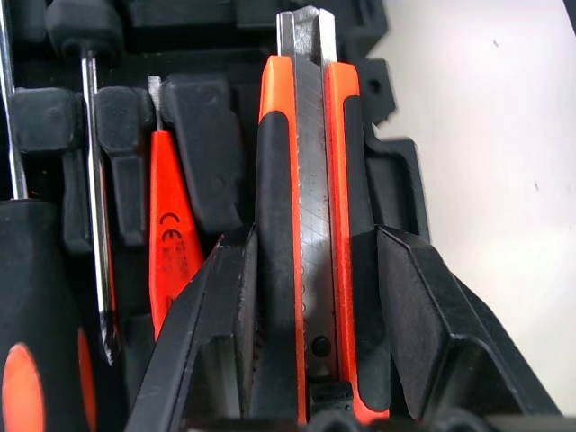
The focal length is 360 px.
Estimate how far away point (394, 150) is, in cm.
11.0
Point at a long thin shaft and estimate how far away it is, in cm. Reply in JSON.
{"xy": [96, 186], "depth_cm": 10.4}
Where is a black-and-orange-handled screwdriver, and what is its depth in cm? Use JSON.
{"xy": [176, 258], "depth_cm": 10.2}
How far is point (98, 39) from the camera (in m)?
0.11
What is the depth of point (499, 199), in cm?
14.7
